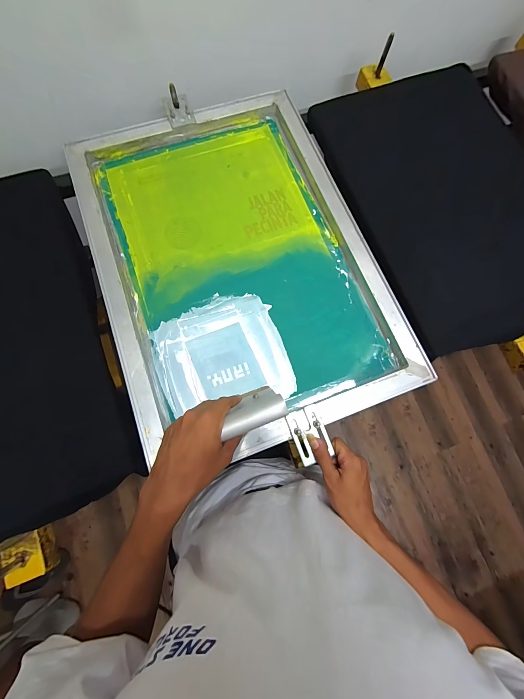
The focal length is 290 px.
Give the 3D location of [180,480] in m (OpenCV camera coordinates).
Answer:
(-0.082, 0.132, 0.289)

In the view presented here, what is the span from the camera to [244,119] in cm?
61.9

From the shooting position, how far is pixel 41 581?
3.610 feet

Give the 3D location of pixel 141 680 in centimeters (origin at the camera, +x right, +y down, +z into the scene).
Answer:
(-7.5, 20.5, 17.7)

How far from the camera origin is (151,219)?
1.813 ft

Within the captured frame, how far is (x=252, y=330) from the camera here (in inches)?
19.66

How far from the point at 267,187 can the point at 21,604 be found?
65.72 inches

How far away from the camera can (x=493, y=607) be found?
4.023ft

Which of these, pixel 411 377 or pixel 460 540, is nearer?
pixel 411 377

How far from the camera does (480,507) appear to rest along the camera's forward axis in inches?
51.02

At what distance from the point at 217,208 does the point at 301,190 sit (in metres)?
0.174

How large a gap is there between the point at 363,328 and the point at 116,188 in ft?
1.812

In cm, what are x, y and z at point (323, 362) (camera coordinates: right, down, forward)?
(10.6, 2.2, 49.4)

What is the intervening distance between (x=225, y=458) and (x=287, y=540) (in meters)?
0.105

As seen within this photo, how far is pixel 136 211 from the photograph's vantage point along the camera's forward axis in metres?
0.557

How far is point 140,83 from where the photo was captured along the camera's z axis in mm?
612

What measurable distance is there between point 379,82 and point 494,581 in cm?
189.2

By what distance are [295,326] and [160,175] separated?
0.415 metres

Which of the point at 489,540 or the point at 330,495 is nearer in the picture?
the point at 330,495

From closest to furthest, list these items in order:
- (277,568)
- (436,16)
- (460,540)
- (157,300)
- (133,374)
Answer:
(277,568) → (133,374) → (157,300) → (436,16) → (460,540)

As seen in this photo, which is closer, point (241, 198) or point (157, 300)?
point (157, 300)

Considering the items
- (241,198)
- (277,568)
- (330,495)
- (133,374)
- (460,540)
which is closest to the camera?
(277,568)

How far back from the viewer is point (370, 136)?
64.3cm
